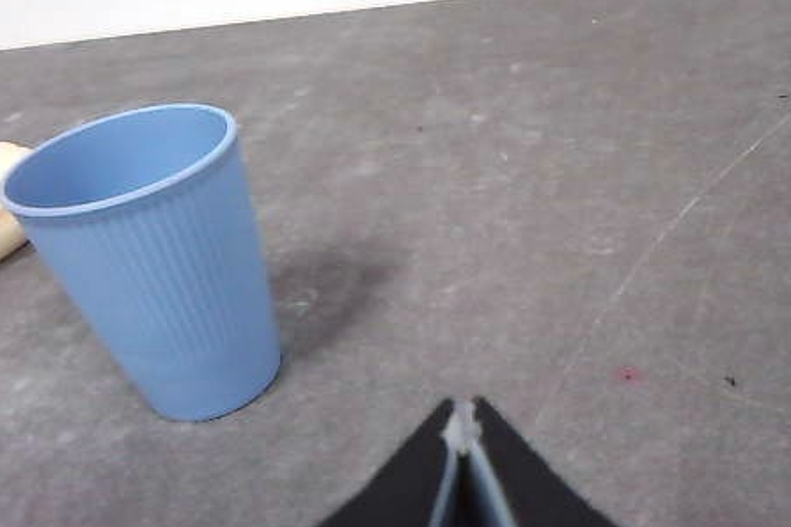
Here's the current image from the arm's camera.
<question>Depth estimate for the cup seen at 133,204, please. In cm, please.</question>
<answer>25.3 cm.</answer>
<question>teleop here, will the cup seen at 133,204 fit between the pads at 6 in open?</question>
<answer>Yes.</answer>
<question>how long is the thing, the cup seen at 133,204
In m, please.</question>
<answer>0.121 m.</answer>
